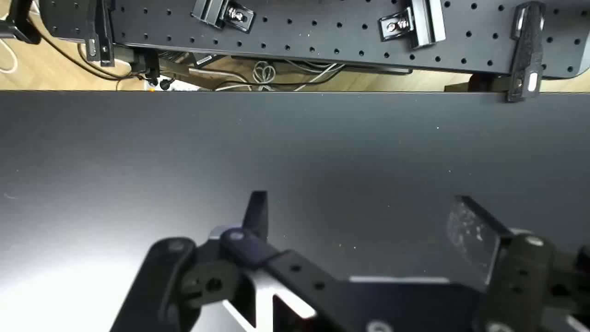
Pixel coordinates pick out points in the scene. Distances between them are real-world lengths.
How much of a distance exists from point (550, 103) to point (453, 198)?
16.0cm

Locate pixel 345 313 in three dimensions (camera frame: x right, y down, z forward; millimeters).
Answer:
(11, 32, 73)

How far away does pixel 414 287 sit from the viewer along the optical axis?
9.5 cm

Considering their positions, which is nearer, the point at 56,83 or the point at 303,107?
the point at 303,107

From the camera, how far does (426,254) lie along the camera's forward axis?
464 mm

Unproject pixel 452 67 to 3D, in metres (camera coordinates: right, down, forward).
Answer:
(0.201, -0.130, 0.438)

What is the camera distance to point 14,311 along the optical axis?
54.9 centimetres

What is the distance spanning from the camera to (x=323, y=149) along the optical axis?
0.45 metres

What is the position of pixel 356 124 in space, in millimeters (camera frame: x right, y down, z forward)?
(78, -56, 436)

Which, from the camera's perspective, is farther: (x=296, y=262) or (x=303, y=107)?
(x=303, y=107)

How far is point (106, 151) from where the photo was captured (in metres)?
0.48

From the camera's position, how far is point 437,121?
42.6 cm

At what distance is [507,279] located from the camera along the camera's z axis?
89 millimetres

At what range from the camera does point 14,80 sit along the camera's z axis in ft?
4.54

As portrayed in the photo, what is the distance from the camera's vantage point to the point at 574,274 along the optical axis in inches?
4.37

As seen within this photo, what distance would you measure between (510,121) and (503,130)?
14 millimetres

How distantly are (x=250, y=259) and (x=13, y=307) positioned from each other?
0.66 m

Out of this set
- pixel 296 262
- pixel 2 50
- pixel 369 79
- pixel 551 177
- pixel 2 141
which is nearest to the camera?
pixel 296 262

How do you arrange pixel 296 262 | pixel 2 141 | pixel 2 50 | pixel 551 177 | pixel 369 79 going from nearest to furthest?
pixel 296 262 → pixel 551 177 → pixel 2 141 → pixel 369 79 → pixel 2 50

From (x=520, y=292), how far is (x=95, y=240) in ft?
1.83

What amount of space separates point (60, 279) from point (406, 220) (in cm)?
53.1

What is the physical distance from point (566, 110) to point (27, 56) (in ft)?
5.69
